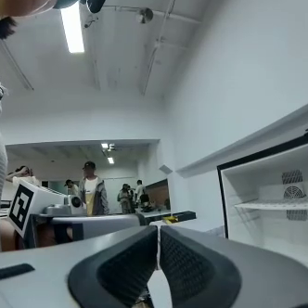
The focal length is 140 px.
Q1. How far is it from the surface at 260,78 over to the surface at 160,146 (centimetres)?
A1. Just about 177.8 centimetres.

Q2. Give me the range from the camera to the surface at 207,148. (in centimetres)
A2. That's 143.8 centimetres.

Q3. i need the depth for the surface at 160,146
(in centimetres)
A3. The camera is 238.8 centimetres from the surface at 160,146.

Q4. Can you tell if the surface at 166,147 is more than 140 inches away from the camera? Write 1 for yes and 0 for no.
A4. 0

